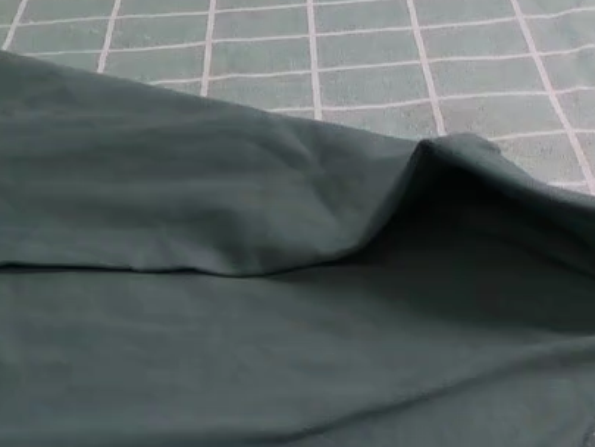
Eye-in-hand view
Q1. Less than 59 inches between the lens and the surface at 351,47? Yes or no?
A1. Yes.

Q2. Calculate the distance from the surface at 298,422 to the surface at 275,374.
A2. About 1.0 inches.

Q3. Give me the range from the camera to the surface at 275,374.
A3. About 15.6 inches.

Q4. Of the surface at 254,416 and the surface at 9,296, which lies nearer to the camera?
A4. The surface at 254,416.

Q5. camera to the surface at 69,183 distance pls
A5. About 19.3 inches.

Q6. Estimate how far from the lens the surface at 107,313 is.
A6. About 16.9 inches.

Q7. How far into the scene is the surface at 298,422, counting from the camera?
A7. About 14.8 inches.

